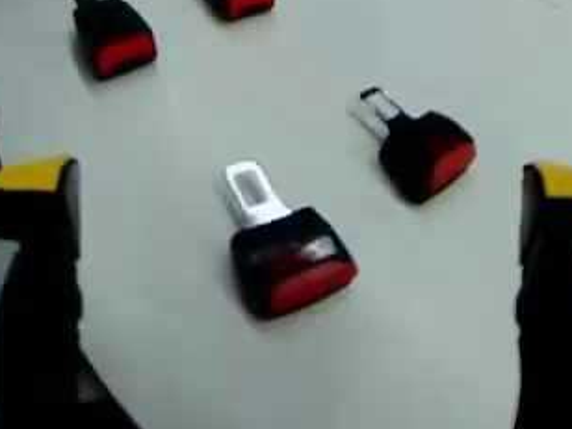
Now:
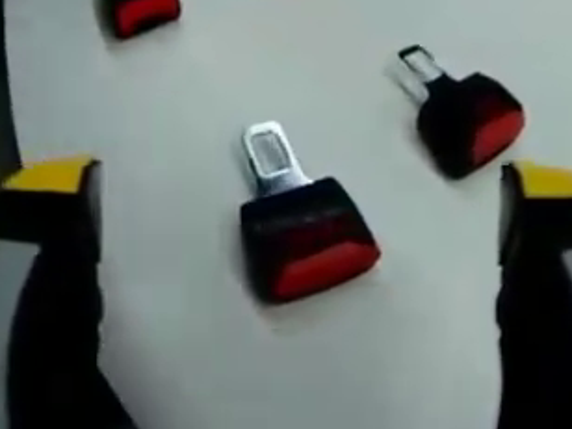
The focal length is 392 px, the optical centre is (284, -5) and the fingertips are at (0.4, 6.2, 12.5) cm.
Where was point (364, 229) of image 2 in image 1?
[343, 249]
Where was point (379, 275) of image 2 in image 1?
[357, 291]
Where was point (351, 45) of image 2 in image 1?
[315, 88]
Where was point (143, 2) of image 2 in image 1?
[123, 46]
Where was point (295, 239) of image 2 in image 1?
[283, 262]
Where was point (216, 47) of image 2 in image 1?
[191, 90]
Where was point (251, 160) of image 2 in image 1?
[236, 196]
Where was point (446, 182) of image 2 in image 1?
[408, 208]
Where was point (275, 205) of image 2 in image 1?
[262, 234]
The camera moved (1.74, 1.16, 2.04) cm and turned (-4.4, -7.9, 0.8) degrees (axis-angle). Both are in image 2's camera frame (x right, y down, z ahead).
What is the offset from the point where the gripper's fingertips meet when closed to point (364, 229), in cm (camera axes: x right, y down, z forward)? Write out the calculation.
Match in image 1: (343, 249)
Lens distortion: large, but it mostly cancels out here
Without the rotation = (343, 249) rotated by (4.4, 7.9, -0.8) degrees = (399, 214)
Shift in x = 399 - 364 = 35 px
Pixels from centre = 399 - 284 = 115 px
Depth = (focal length · move right - pixels from centre · move ahead) / shift = (392 · 1.74 - 115 · 2.04) / 35 = (682.08 - 234.6) / 35 = 447.48 / 35 = 12.8 cm
Right of the camera ≈ 3.1 cm
Down from the camera ≈ 8.9 cm
From the fingertips = (right, down, depth) - fingertips = (3.1, 8.9, 12.8) - (0.4, 6.2, 12.5) = (2.7, 2.7, 0.3) cm
Would the fingertips close on that exact spot? no
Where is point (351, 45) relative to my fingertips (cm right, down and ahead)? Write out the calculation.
Match in image 1: (315, 88)
Lens distortion: small
Without the rotation = (315, 88) rotated by (4.4, 7.9, -0.8) degrees = (371, 57)
Shift in x = 371 - 351 = 20 px
Pixels from centre = 371 - 284 = 87 px
Depth = (focal length · move right - pixels from centre · move ahead) / shift = (392 · 1.74 - 87 · 2.04) / 20 = (682.08 - 177.48) / 20 = 504.6 / 20 = 25.2 cm
Right of the camera = (x - centre x) · depth / focal length = (351 - 284) · 25.2 / 392 = 4.3 cm
Down from the camera = (y - centre y) · depth / focal length = (45 - (-5)) · 25.2 / 392 = 3.2 cm
From the fingertips = (right, down, depth) - fingertips = (4.3, 3.2, 25.2) - (0.4, 6.2, 12.5) = (3.9, -3.0, 12.7) cm
Would the fingertips close on that exact spot? no
